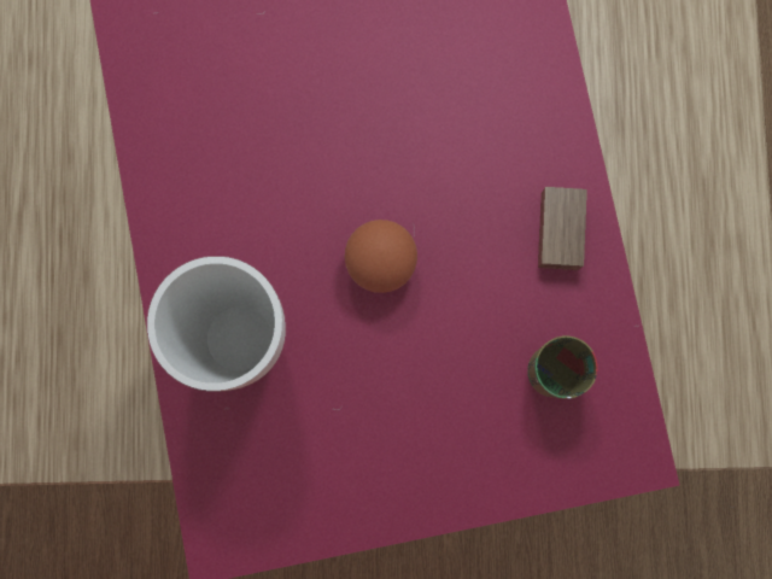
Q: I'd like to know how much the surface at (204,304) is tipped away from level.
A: ~80°
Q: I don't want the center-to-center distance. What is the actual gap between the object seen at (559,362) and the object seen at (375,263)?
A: ~11 cm
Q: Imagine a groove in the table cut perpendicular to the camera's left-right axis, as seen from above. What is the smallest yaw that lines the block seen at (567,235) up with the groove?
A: ~1°
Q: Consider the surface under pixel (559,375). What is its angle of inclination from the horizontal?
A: ~0°
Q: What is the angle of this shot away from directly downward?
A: ~7°
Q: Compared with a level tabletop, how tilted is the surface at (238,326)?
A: ~0°
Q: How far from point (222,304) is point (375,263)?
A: ~13 cm
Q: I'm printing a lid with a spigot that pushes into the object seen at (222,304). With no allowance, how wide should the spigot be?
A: ~8 cm
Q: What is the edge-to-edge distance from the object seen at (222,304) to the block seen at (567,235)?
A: ~21 cm
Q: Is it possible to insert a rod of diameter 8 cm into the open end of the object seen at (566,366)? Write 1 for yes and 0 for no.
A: 0
